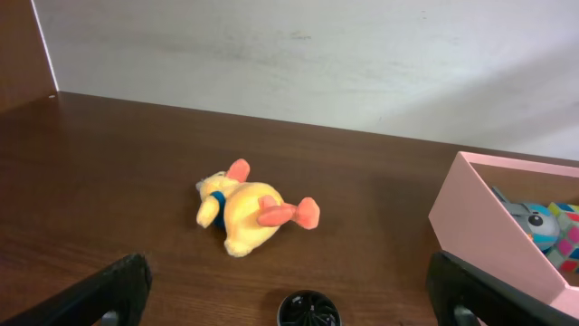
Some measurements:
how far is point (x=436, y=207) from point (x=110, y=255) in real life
38.7 cm
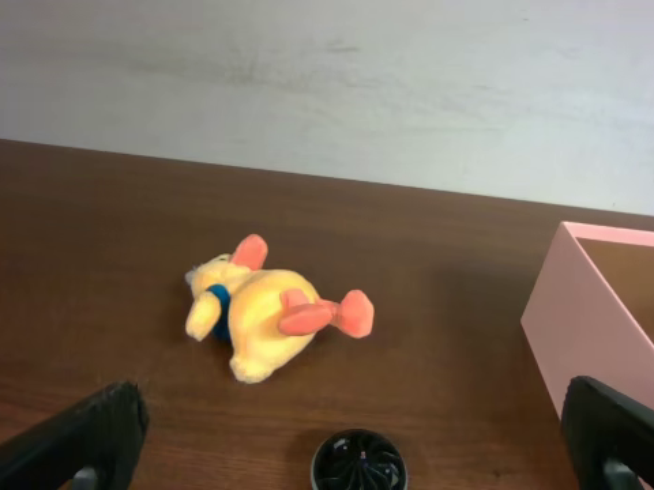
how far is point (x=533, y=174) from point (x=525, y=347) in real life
32.1 cm
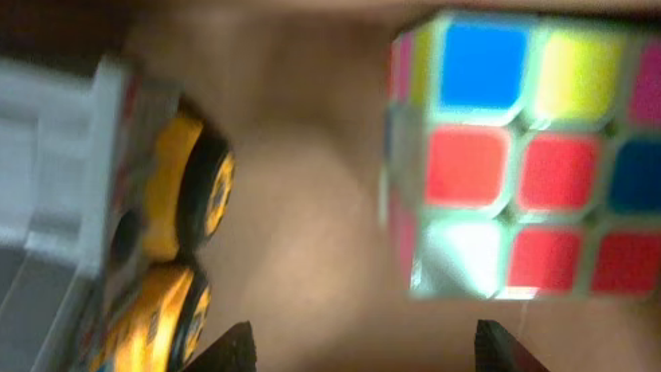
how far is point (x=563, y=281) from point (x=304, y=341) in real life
9.7 cm
